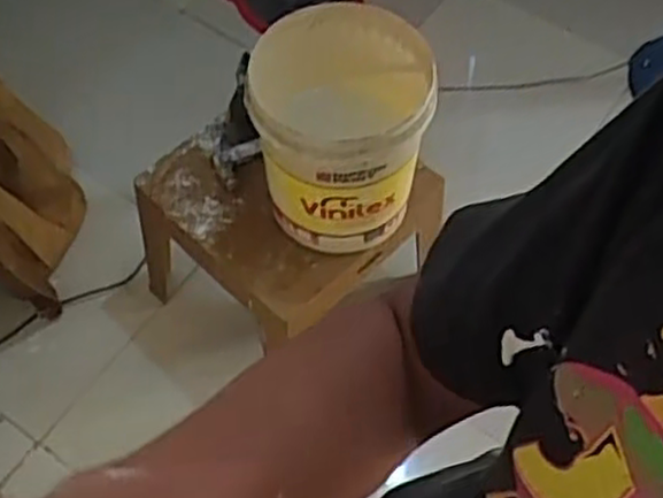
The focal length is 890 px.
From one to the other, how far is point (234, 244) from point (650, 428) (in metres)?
1.393

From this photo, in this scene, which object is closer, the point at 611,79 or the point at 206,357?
the point at 206,357

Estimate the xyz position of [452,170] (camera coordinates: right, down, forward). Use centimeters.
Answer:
(27.5, -17.9, 203.4)

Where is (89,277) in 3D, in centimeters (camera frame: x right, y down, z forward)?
(-57.8, 6.8, 209.6)

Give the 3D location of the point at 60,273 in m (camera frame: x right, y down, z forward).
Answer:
(-0.631, 0.056, 2.043)

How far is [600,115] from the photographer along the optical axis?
7.408 ft

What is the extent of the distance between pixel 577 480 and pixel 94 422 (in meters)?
1.774

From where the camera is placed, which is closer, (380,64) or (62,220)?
(380,64)

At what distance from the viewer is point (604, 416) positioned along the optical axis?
0.307 meters

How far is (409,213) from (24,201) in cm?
84.8

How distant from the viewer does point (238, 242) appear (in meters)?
1.648

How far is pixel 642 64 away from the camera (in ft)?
7.390

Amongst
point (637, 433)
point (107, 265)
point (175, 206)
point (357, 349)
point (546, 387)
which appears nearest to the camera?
point (637, 433)

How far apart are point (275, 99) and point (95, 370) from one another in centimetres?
88.8

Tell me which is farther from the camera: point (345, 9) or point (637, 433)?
point (345, 9)

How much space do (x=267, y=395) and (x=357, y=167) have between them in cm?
107.3

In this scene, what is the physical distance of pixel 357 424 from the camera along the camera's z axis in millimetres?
355

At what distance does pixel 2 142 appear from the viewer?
5.968 ft

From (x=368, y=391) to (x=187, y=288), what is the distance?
5.618ft

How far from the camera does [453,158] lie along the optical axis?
2.041 meters

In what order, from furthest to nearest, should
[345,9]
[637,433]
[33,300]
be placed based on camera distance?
[33,300] > [345,9] > [637,433]

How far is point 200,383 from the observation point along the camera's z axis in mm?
2027

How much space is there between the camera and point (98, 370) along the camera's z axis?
200.5 cm
